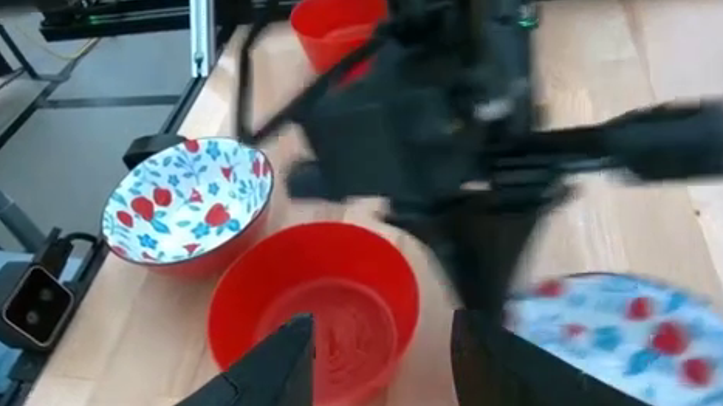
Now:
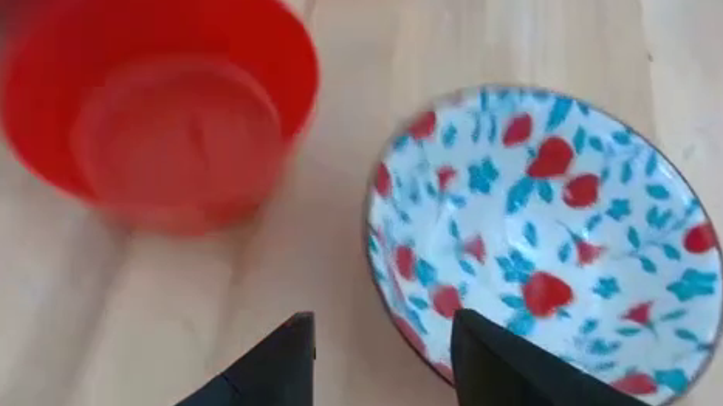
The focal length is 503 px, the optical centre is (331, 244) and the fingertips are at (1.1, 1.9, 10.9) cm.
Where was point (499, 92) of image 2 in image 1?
[569, 278]
